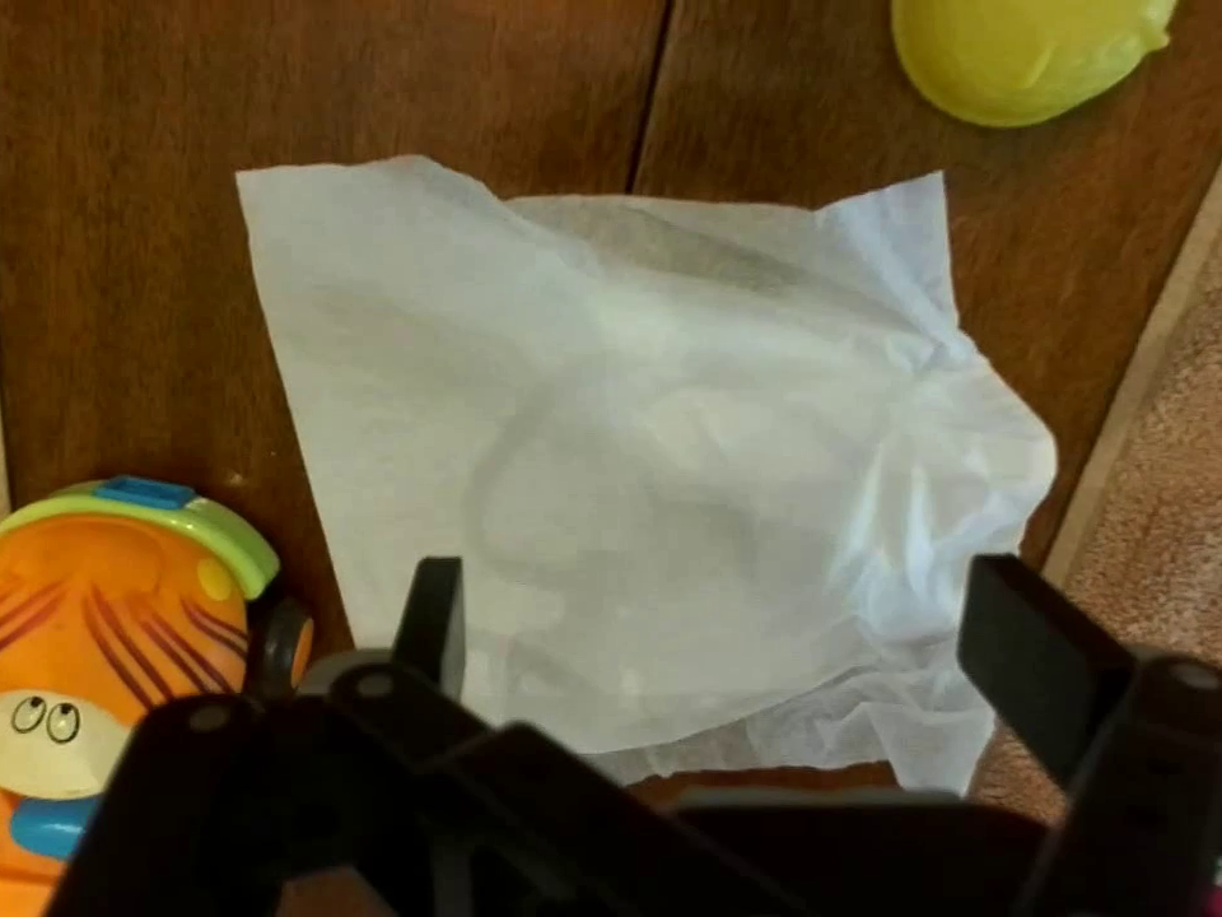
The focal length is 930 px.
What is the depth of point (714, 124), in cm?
23.6
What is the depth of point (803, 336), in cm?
24.2
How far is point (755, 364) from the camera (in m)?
0.243
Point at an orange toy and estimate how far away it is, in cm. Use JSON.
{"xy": [92, 619], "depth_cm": 22.8}
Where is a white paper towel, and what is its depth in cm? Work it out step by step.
Location: (646, 399)
Endpoints: (306, 460), (1048, 485)
Size in pixels = sqrt((1048 - 306)^2 + (485 - 460)^2) = 742 px
Physical size: about 19.9 cm
Distance = focal length * physical size / size in pixels = 930 * 19.9 / 742 = 24.9 cm
